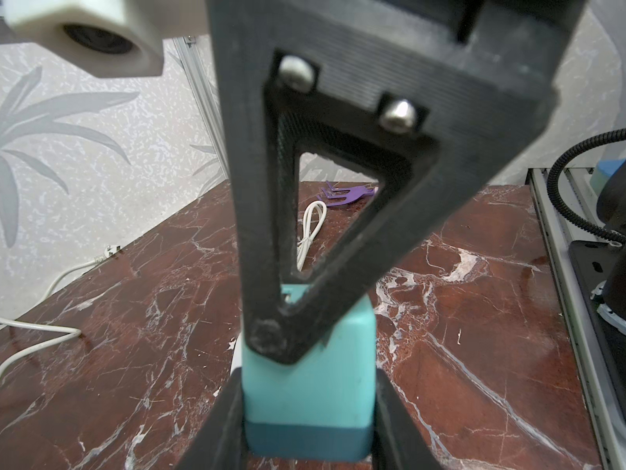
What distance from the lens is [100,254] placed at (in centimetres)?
55.2

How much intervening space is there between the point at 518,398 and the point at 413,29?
0.868 feet

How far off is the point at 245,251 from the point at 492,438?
0.235 meters

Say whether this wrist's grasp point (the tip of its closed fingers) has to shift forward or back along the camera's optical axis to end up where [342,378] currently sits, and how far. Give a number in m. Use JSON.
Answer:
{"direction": "back", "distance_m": 0.020}

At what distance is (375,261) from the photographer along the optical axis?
6.0 centimetres

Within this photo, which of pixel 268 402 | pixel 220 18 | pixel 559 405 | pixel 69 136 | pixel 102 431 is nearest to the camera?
pixel 220 18

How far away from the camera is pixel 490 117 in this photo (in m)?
0.045

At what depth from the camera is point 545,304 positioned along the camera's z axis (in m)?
0.261

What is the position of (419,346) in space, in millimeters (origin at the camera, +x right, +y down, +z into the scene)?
(104, 101, 255)

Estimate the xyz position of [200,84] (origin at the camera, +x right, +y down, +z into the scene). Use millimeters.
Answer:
(-291, -362, 681)

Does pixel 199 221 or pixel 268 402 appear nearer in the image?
pixel 268 402

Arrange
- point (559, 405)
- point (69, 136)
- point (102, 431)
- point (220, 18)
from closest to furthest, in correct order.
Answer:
point (220, 18)
point (559, 405)
point (102, 431)
point (69, 136)

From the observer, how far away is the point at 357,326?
73mm

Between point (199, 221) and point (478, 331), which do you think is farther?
point (199, 221)

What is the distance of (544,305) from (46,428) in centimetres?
51.4

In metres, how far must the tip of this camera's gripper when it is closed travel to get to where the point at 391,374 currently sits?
0.176

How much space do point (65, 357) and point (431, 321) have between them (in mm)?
451

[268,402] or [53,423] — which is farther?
[53,423]

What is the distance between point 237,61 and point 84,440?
0.355 m

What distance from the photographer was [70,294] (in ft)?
1.496

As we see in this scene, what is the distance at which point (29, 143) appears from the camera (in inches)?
17.90

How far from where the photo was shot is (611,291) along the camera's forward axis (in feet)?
0.729

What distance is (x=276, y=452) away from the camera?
7.9 centimetres

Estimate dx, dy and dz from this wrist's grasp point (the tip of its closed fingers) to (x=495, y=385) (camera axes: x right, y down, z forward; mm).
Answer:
(150, 65, 121)

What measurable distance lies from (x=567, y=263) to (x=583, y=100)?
295 millimetres

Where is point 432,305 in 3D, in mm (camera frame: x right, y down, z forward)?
(132, 73, 289)

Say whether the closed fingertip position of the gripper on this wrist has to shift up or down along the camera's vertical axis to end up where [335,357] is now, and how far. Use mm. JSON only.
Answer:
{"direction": "up", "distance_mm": 18}
